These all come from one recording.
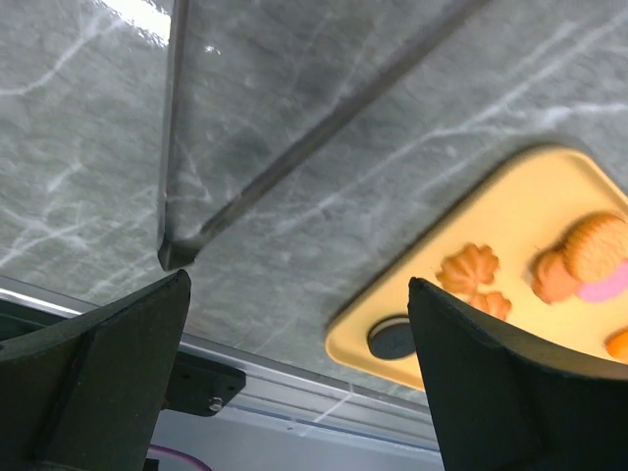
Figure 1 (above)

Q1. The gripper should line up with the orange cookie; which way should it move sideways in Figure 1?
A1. right

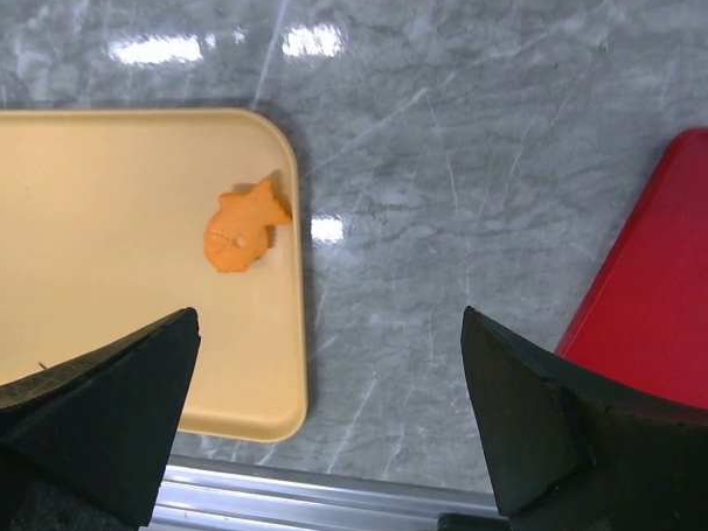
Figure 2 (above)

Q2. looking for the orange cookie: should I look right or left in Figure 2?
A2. left

